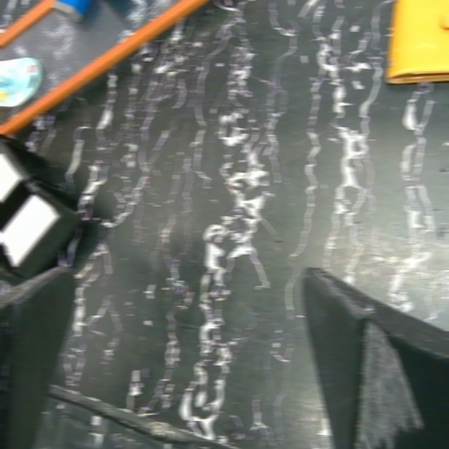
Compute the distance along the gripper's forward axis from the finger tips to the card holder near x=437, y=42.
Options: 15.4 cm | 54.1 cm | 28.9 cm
28.9 cm
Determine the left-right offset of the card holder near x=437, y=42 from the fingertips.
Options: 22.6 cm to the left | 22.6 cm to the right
22.6 cm to the right
